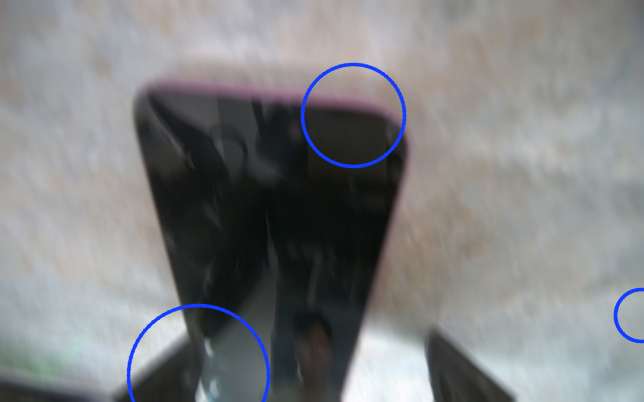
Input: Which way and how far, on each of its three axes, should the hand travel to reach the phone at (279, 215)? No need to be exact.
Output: 1 cm to the left; 5 cm up; 1 cm forward
